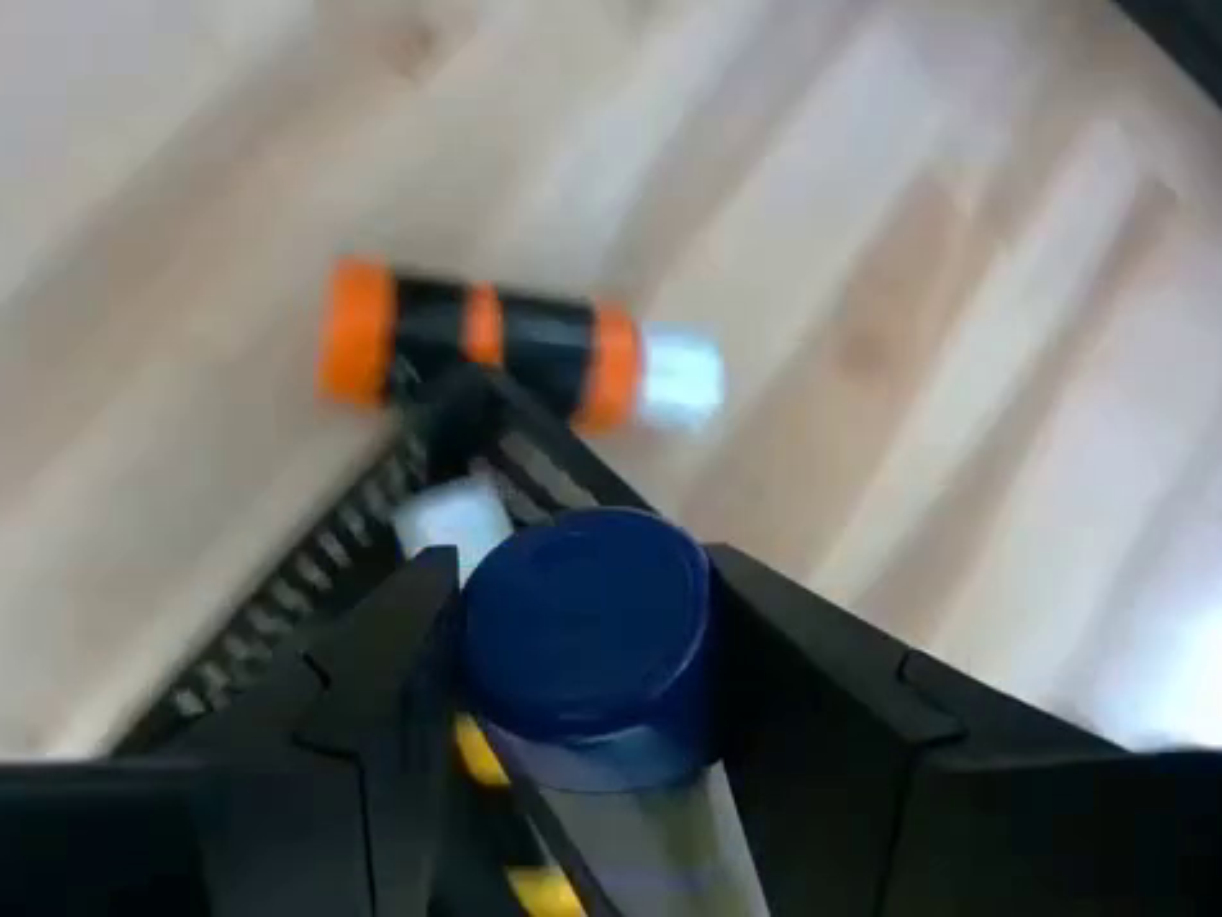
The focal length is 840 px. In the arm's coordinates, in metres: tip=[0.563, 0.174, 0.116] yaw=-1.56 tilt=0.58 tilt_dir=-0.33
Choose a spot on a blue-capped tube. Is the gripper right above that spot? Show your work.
Blue-capped tube: at (578, 630)
Where the gripper would land: (595, 595)
Gap right in the image ≈ -0.008 m
Gap up in the image ≈ -0.004 m
Image right, in the arm's axes = (cos(yaw), sin(yaw)) = (cos(-1.56), sin(-1.56)) = (0.011, -1.000)
Image up, in the arm's axes = (-sin(yaw), cos(yaw)) = (1.000, 0.011)
Move = gap right × image right + gap up × image up = -0.008 × (0.011, -1.000) + (-0.004) × (1.000, 0.011) = (-0.004, 0.008) m
Target = tip + move = (0.563, 0.174) + (-0.004, 0.008) = (0.559, 0.182) m
Length of the move = √((-0.004)² + 0.008²) = 0.009 m
Lined up (within 0.02 m)? 0.009 < 0.02, so yes
